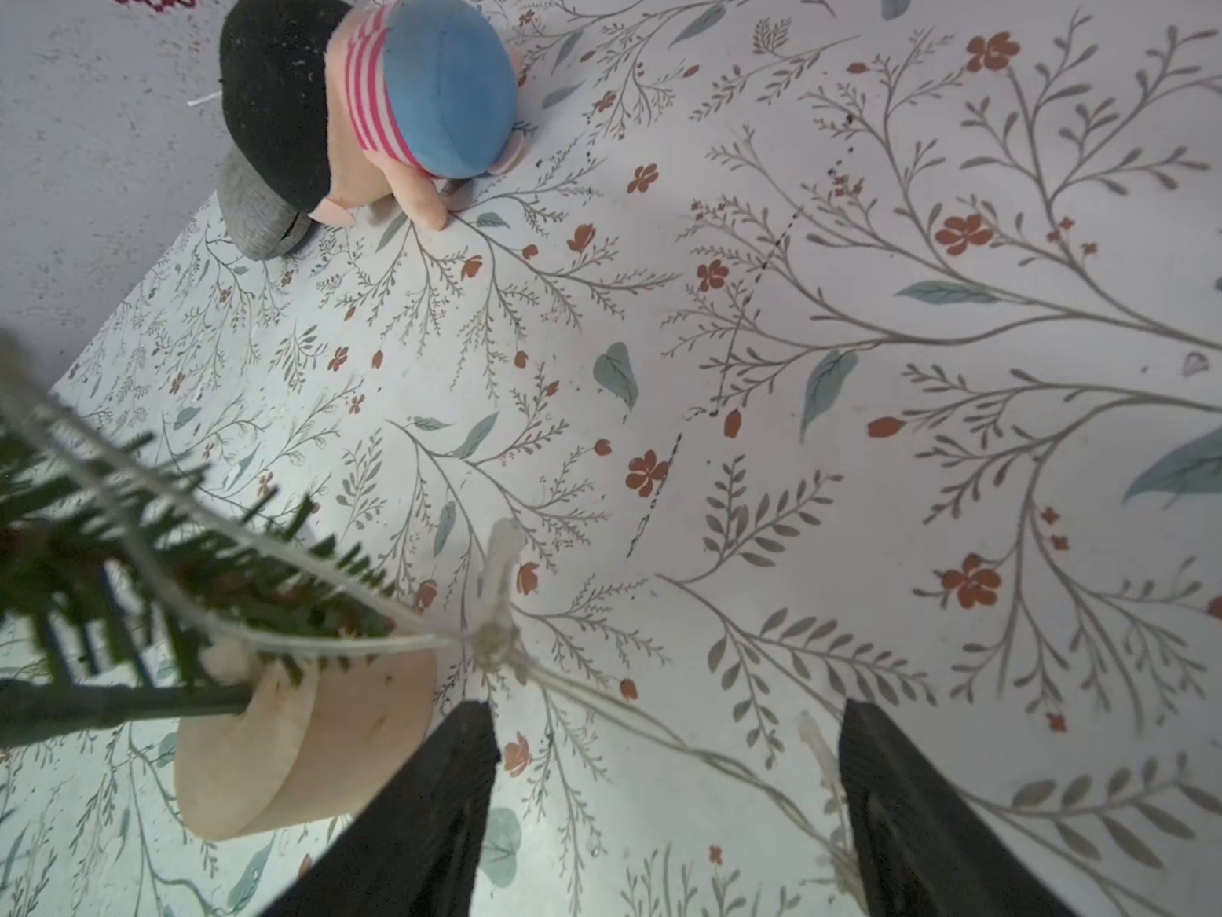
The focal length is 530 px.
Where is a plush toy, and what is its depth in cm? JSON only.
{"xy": [367, 97], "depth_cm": 28.1}
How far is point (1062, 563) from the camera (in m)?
0.135
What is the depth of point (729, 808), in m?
0.149
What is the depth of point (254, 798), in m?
0.163
